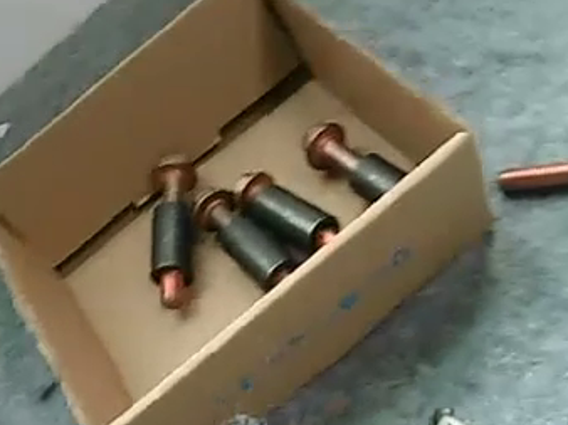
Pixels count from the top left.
How wide should I open the fingers to get around the open cardboard box? Answer in centimetres. Answer: 15.8 cm
How far off is the open cardboard box from whoever took this picture? Answer in centimetres. Answer: 25.0 cm
